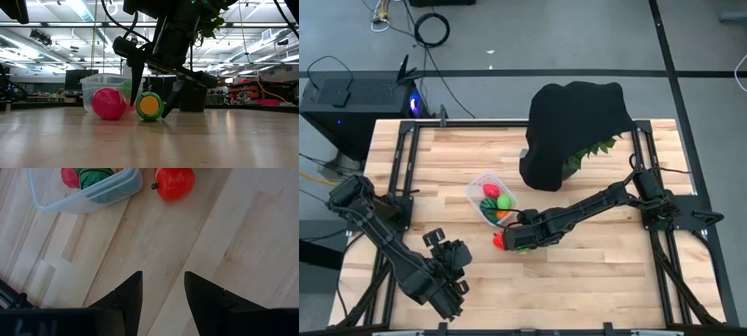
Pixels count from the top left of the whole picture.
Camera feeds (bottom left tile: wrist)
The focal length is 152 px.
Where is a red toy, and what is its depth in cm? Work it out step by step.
Position in the image: (174, 183)
Opposite edges: (152, 185), (193, 185)
Span in pixels = 193 − 152 = 41 px
Real span ≈ 6.3 cm
Distance from the camera = focal length × real span / span in pixels = 152 × 6.3 / 41 = 23.4 cm
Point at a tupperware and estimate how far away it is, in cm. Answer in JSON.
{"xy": [80, 200], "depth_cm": 22.7}
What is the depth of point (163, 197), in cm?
22.9
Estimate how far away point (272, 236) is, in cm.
21.5
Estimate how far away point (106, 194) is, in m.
0.234
